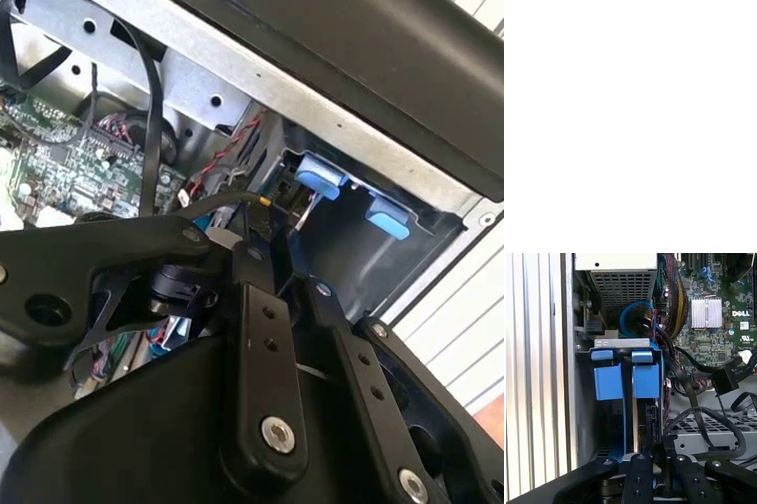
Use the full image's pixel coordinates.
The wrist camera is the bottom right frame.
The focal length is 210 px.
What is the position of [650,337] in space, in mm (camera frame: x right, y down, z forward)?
(21, -44, 220)

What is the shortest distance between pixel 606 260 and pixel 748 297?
24.0 cm

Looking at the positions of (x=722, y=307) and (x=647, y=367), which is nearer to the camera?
(x=647, y=367)

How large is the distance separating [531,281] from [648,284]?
0.23 metres

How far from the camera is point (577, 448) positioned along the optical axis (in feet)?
0.53

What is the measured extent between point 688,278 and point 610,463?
28.4 cm

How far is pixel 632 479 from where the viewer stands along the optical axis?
0.287 ft

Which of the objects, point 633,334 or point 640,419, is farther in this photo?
point 633,334

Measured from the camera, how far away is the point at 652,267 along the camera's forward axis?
0.512 ft

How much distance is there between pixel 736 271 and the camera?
252mm

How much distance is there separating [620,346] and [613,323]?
0.11m

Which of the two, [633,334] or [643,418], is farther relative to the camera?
[633,334]

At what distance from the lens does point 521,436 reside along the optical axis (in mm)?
323

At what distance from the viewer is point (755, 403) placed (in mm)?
234

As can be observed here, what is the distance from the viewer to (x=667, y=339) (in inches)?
8.70

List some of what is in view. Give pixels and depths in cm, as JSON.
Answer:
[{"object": "disk", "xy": [642, 425], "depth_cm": 17.1}]

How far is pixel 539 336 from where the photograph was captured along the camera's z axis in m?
0.32

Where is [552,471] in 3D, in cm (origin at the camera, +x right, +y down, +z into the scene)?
(-12.2, 14.5, 32.2)
